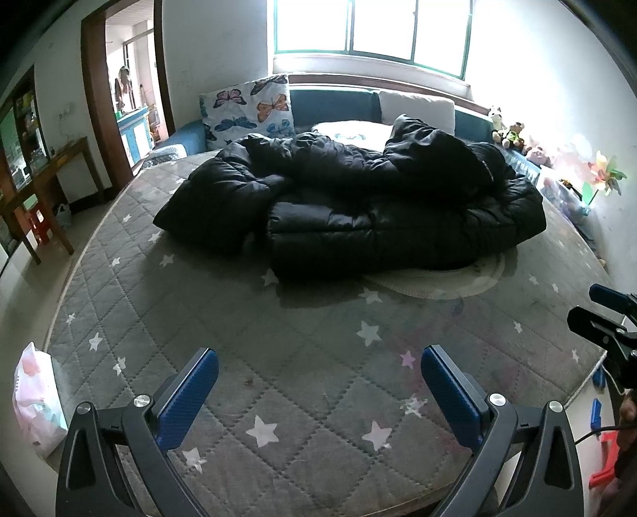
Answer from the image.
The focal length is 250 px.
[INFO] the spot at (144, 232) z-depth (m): 0.34
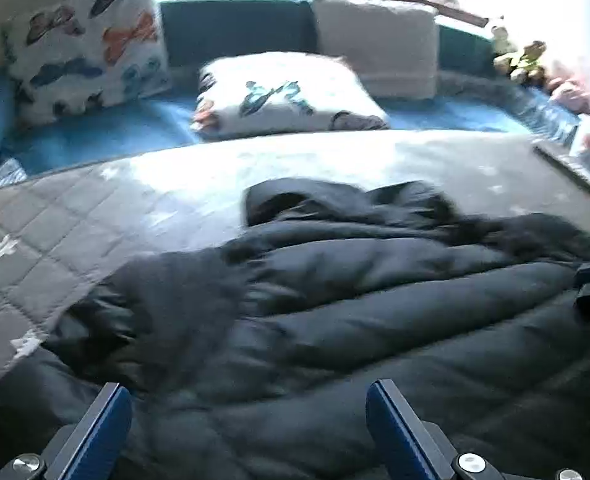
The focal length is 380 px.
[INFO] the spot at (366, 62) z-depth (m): 1.54
